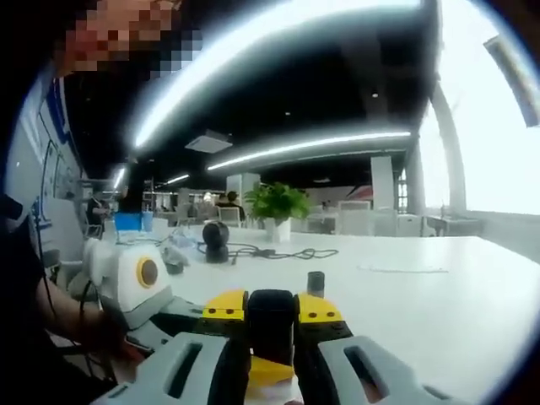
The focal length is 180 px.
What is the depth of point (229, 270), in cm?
49.1
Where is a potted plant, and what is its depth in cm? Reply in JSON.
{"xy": [276, 202], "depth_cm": 87.2}
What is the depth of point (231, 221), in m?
3.24
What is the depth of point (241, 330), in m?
0.06
